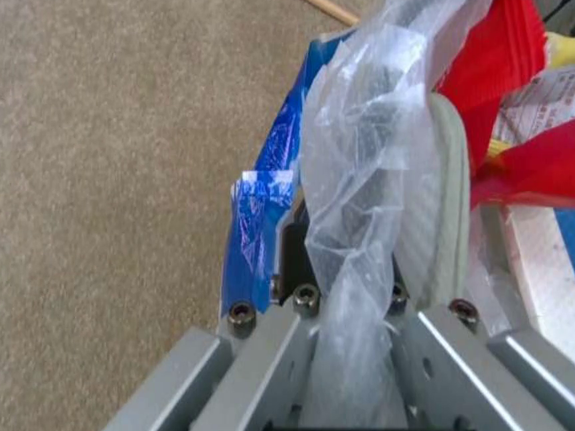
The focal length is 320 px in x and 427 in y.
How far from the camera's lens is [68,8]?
445mm

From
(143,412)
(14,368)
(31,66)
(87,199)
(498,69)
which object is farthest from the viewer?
(31,66)

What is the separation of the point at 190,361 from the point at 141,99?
15.76 inches

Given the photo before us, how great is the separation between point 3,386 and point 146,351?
0.401 ft

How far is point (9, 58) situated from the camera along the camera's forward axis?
0.409 metres

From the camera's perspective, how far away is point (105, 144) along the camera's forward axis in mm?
388

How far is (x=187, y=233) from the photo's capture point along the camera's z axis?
1.212 feet

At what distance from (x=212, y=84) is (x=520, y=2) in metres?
0.391

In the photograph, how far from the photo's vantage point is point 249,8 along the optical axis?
0.483 meters

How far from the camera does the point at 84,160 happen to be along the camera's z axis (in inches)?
14.89

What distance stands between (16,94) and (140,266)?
8.92 inches

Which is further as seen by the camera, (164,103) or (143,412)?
(164,103)

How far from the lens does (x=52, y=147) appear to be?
14.89 inches

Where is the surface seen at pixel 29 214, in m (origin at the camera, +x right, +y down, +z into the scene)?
(-0.274, -0.001, 0.350)

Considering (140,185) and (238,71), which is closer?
(140,185)

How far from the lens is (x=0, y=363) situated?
307mm

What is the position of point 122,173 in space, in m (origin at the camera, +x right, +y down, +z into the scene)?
(-0.190, -0.036, 0.380)

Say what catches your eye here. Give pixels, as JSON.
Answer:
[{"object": "crinkly plastic liner", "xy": [351, 178]}]
